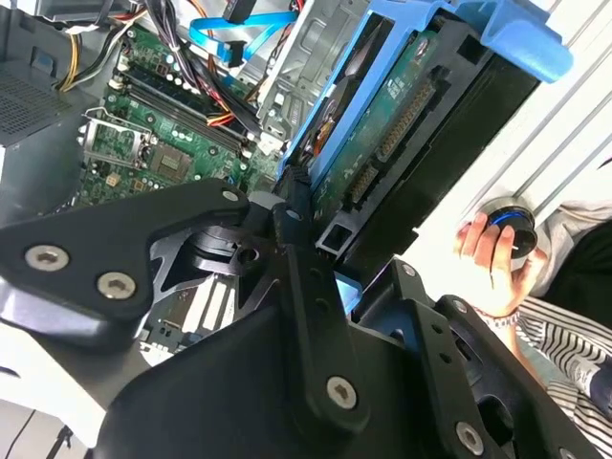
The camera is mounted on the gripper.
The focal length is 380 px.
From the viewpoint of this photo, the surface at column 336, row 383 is 64 mm away.
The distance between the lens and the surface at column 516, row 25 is 83 mm.
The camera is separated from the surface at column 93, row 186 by 464 mm.
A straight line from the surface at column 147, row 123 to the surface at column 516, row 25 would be 411 mm long.
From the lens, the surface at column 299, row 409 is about 60 mm away.
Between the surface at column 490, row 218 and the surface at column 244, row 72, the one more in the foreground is the surface at column 244, row 72.
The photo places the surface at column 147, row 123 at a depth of 421 mm.
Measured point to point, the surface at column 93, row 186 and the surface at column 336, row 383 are 486 mm apart.
